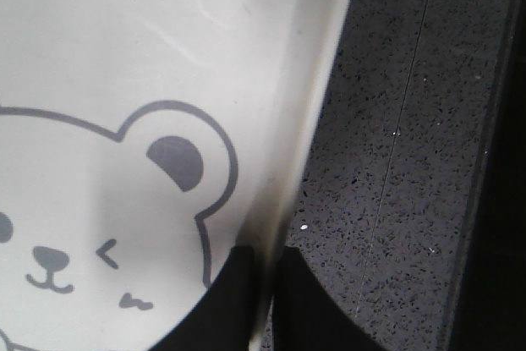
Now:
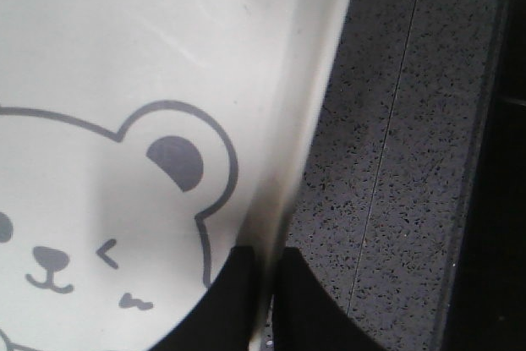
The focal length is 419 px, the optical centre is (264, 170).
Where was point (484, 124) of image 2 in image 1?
[516, 18]
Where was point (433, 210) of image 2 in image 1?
[466, 101]
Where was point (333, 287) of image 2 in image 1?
[367, 176]
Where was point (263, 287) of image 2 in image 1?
on the gripper
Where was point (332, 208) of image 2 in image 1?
[367, 100]
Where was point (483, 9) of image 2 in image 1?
out of view
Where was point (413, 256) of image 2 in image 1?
[445, 146]
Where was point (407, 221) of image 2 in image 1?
[440, 111]
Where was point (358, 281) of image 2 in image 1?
[392, 169]
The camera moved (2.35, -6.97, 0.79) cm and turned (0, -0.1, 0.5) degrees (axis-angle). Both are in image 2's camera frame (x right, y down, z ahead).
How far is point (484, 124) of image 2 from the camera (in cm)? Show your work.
Same point in image 1: (516, 18)
Lens distortion: small
With the camera's turn undone = (516, 18) rotated by (0, 0.1, -0.5) degrees = (516, 16)
Parallax in y = 16 - 124 = -108 px
Pixels from centre = 16 - 170 = -154 px
Depth = (focal length * move down - pixels from centre * move ahead) / parallax = (419 * (-6.97) - (-154) * 0.79) / (-108) = (-2920.43 - (-121.66)) / (-108) = -2798.77 / (-108) = 25.9 cm
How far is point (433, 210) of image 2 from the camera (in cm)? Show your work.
Same point in image 1: (466, 101)
Lens distortion: small
With the camera's turn undone = (466, 101) rotated by (0, 0.1, -0.5) degrees = (466, 99)
Parallax in y = 99 - 210 = -111 px
Pixels from centre = 99 - 170 = -71 px
Depth = (focal length * move down - pixels from centre * move ahead) / parallax = (419 * (-6.97) - (-71) * 0.79) / (-111) = (-2920.43 - (-56.09)) / (-111) = -2864.34 / (-111) = 25.8 cm
